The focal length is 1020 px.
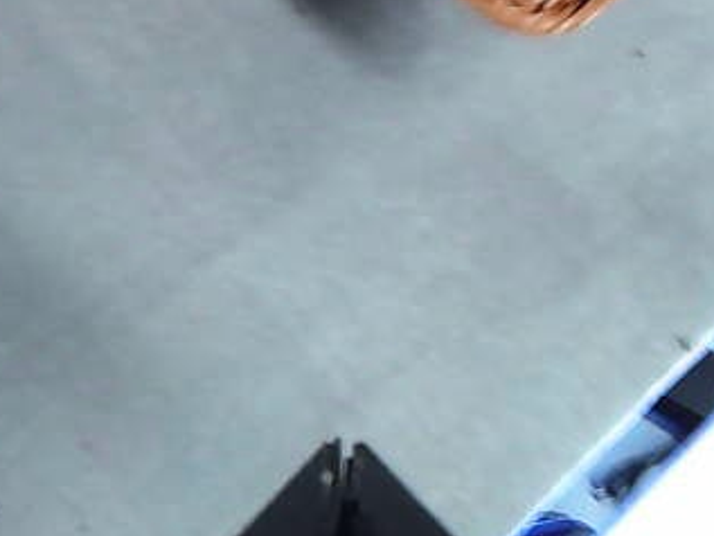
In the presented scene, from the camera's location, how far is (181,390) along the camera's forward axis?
438mm

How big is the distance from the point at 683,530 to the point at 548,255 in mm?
139

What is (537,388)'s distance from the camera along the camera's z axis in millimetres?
469

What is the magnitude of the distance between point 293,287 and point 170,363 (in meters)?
0.07

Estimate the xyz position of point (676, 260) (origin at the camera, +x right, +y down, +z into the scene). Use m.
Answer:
(0.158, -0.004, 0.508)

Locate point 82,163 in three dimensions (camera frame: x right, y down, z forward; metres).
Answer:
(-0.126, -0.048, 0.467)

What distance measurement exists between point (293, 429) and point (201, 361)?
5.0cm

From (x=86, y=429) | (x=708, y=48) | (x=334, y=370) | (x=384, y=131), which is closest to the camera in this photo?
(x=86, y=429)

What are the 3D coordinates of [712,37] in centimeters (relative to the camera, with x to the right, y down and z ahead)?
(19.4, -12.6, 56.4)

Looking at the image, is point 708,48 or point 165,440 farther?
point 708,48

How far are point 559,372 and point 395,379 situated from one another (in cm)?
7.8

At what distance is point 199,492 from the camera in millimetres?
423

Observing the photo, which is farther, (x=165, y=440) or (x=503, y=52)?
(x=503, y=52)

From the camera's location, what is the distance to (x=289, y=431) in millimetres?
440

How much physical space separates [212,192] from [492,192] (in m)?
0.14

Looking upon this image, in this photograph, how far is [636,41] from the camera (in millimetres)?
553

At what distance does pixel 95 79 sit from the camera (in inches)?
19.08

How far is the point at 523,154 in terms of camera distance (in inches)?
20.25

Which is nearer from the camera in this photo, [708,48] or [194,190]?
[194,190]

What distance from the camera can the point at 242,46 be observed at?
50.7 cm

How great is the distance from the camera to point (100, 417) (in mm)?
427

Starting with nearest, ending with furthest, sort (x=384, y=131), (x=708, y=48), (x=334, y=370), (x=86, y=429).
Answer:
(x=86, y=429), (x=334, y=370), (x=384, y=131), (x=708, y=48)

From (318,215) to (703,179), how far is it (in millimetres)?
203
